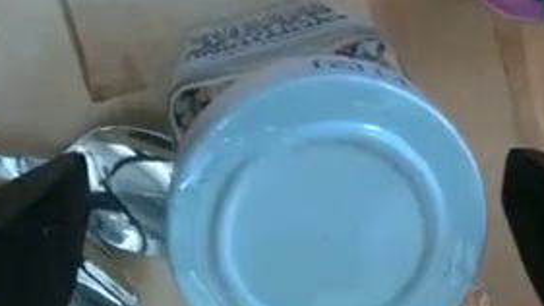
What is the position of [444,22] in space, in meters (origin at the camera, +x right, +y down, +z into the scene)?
(0.052, -0.040, 0.189)

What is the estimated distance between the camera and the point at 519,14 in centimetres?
17.6

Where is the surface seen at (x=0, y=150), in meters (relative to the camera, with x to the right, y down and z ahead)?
(-0.082, -0.001, 0.189)

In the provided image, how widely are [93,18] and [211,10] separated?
0.035 m

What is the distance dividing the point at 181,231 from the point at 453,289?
4.0cm

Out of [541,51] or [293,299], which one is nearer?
[293,299]

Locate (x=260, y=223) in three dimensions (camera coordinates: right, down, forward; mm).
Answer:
(-2, 9, 87)

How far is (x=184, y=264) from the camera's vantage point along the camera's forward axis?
0.089 metres

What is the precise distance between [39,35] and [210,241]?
4.69 inches

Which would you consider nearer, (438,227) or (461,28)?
(438,227)

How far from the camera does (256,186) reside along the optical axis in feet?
0.278

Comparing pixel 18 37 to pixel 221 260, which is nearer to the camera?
pixel 221 260

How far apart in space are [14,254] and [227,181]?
0.028 metres

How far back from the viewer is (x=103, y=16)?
18.0 cm

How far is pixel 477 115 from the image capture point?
19.9 centimetres

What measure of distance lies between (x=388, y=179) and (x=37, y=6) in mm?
131

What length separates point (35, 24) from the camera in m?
0.179

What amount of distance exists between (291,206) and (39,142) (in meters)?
0.126

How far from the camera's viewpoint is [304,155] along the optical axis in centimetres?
8.4

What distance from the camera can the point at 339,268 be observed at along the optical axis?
0.298 ft

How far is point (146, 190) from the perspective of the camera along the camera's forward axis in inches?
7.28
